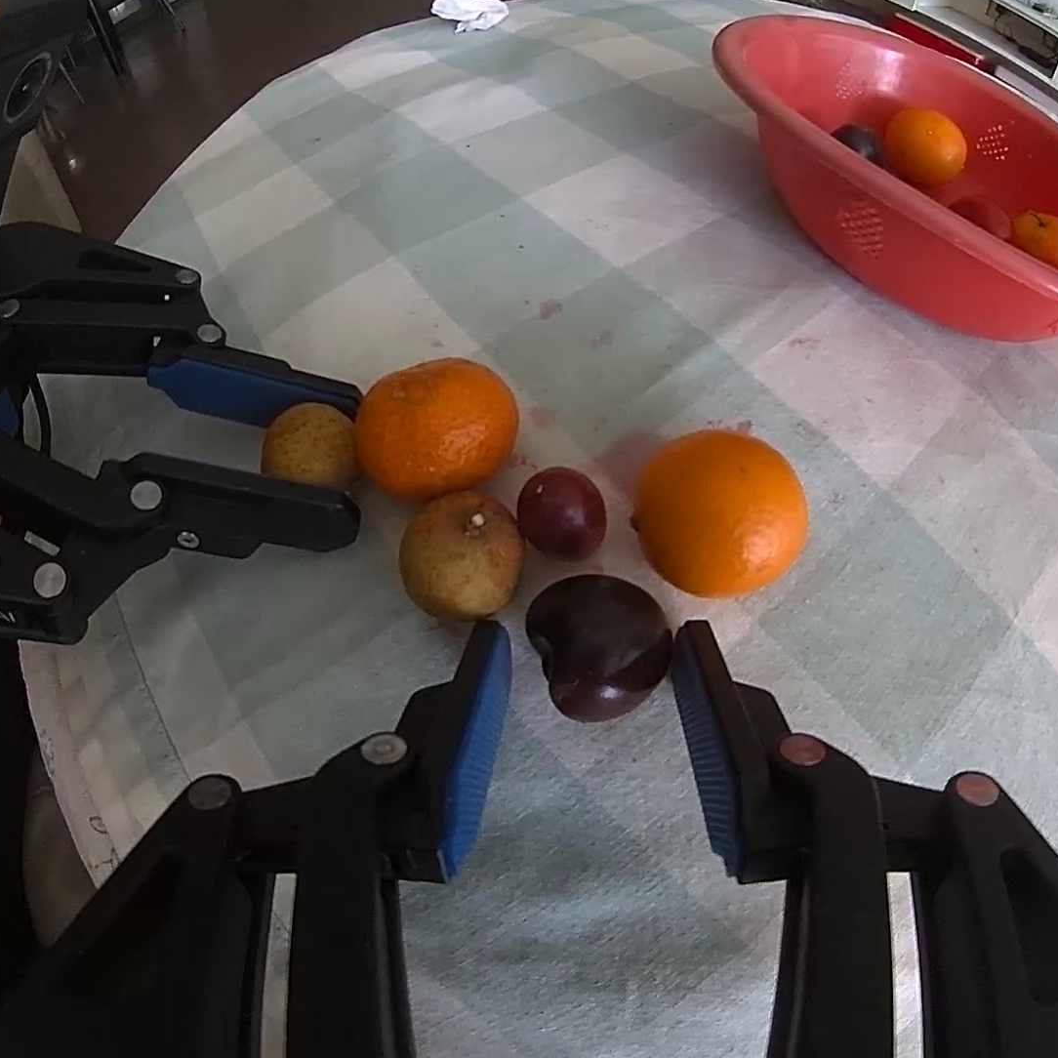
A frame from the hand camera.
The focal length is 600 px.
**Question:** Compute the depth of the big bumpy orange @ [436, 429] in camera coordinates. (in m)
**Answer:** It's roughly 0.121m from the lens.

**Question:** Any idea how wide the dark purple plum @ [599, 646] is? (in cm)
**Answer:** It measures about 2.6cm.

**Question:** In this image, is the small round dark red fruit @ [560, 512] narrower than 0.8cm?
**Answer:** No.

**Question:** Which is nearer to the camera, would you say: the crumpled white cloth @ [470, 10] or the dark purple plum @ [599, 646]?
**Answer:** The dark purple plum sits closer.

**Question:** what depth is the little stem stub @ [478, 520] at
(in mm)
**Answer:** Estimated at 119mm.

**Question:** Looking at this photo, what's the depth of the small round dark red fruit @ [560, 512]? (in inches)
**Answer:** Close to 5.0in.

